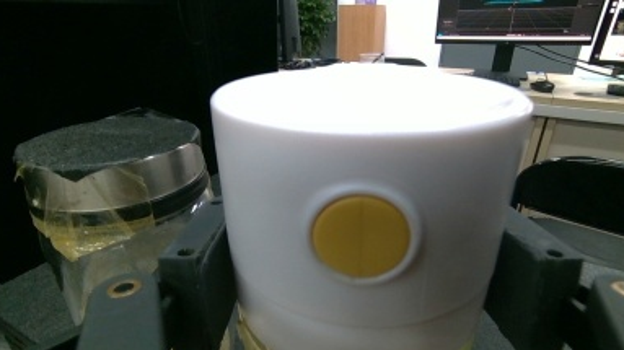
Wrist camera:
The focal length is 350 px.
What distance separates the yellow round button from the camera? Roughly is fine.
0.06 m.
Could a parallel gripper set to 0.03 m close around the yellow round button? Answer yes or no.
Yes.
